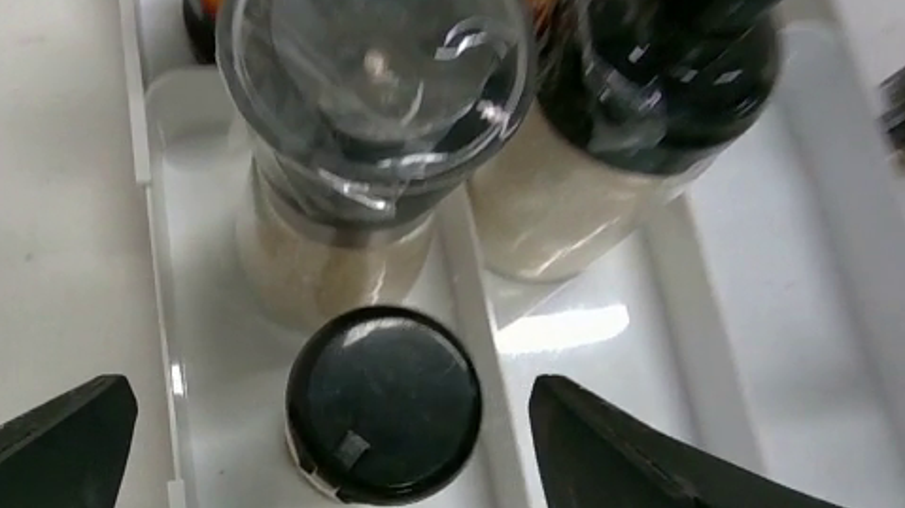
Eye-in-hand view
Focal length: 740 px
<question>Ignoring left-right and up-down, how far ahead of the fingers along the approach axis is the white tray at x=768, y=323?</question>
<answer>about 9.3 centimetres</answer>
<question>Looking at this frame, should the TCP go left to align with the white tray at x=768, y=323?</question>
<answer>nope</answer>
